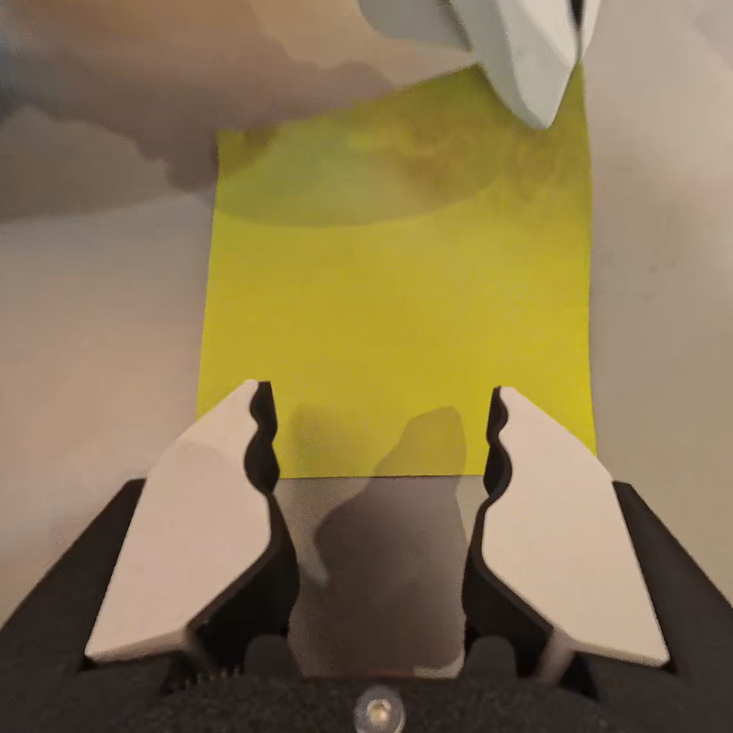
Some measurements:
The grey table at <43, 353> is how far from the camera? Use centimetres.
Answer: 16.9 cm
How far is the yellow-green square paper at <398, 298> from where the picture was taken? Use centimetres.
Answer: 18.2 cm
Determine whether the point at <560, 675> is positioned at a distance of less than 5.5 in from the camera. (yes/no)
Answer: Yes
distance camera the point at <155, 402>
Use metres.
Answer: 0.163 m
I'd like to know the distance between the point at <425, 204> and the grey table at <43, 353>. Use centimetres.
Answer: 16.7 cm
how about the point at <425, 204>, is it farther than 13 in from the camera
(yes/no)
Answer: No
